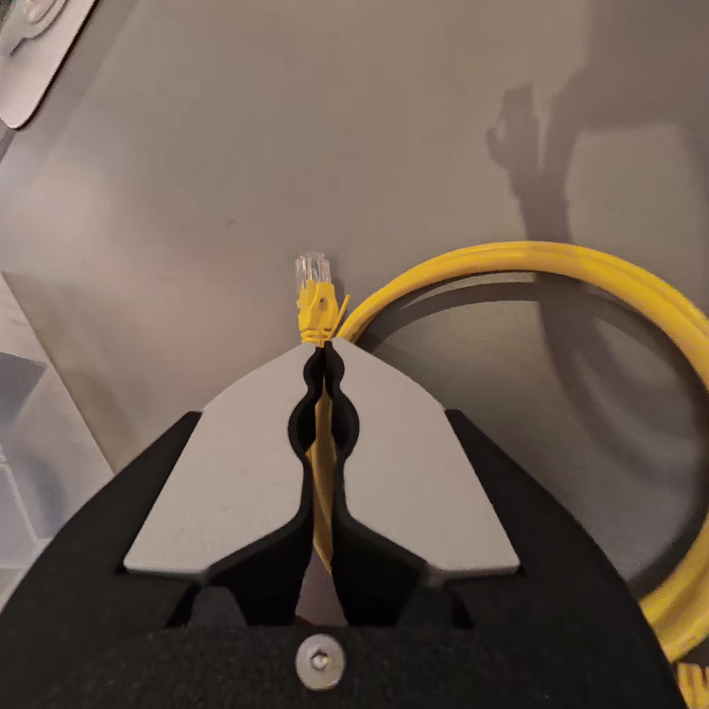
the surface at x=410, y=172 z distance from camera (mm):
168
point-to-point distance the surface at x=214, y=474–the worktop at x=261, y=99 (mm):
210
estimated depth of the worktop at x=261, y=99 (mm):
217
